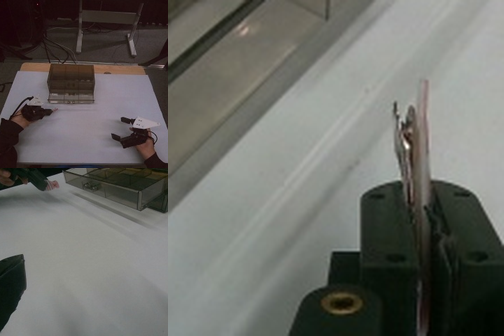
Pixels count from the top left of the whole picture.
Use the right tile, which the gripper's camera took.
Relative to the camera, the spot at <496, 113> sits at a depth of 0.179 m.
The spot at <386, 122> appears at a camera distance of 0.177 m.
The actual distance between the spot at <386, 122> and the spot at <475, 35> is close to 0.058 m.
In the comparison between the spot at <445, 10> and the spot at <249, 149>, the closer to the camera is the spot at <249, 149>.
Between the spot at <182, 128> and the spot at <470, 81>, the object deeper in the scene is the spot at <470, 81>.
